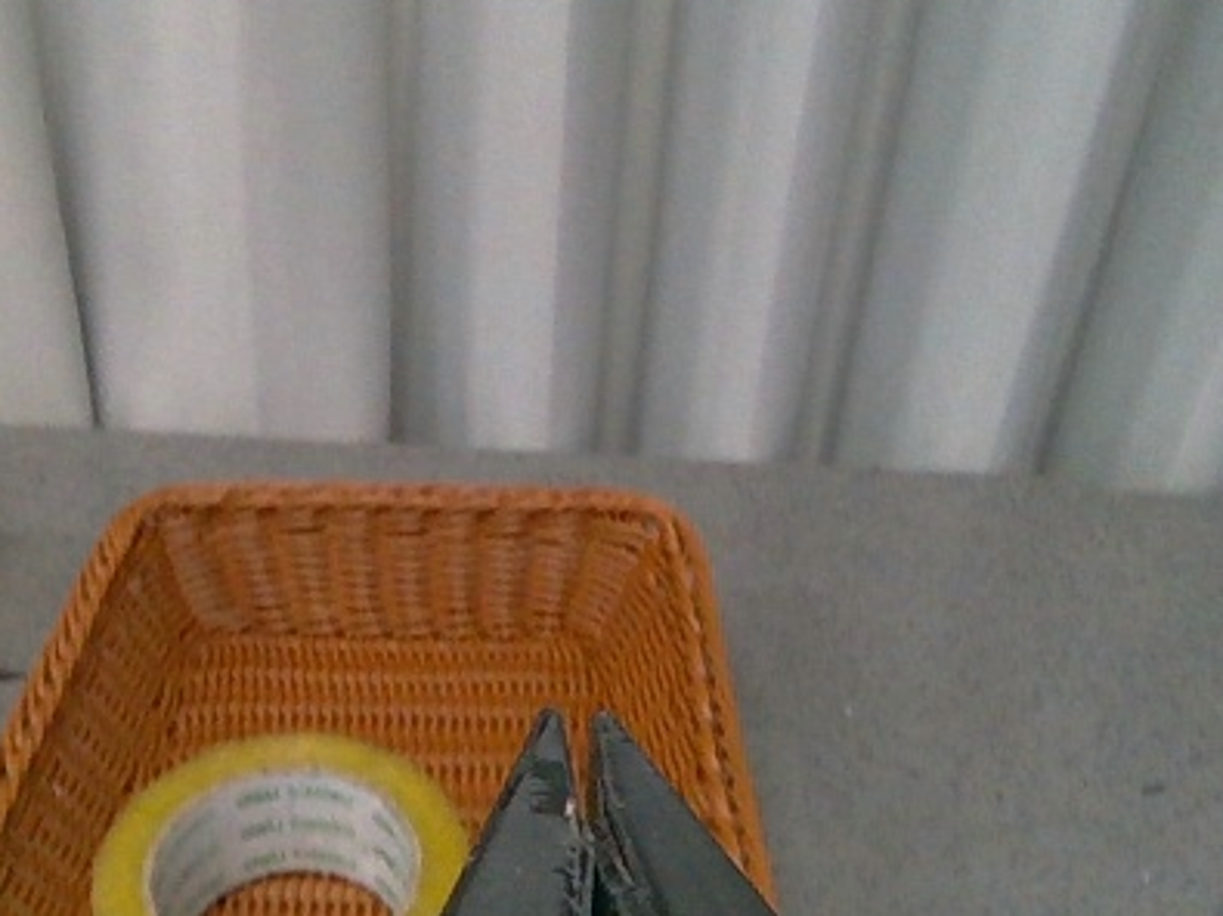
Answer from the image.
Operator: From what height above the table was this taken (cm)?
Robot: It's 34.6 centimeters up.
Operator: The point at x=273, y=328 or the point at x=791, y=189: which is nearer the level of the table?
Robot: The point at x=273, y=328 is lower.
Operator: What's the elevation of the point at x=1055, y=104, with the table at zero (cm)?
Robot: Its height is 20.3 centimeters.
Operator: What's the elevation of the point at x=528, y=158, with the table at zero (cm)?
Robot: It's 16.6 centimeters up.
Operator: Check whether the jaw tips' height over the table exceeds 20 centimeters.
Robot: Yes
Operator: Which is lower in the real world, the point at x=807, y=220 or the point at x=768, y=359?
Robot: It's the point at x=768, y=359.
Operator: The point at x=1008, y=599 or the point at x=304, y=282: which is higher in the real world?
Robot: It's the point at x=304, y=282.
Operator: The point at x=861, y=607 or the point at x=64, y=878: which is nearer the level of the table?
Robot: It's the point at x=861, y=607.
